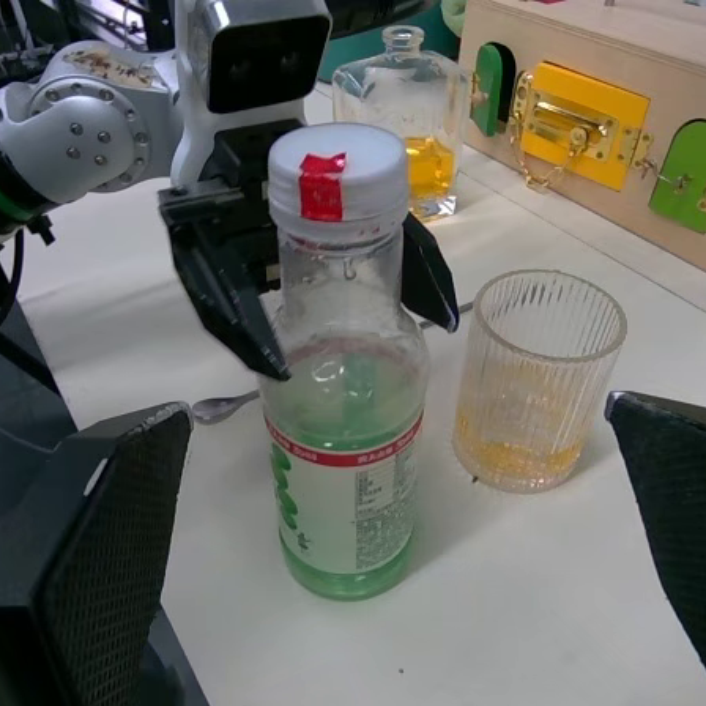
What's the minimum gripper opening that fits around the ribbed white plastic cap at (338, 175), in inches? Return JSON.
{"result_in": 1.5}
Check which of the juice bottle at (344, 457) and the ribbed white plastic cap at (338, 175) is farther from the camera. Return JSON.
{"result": "juice bottle"}
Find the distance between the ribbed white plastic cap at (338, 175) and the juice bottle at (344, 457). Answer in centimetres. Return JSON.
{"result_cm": 9.8}
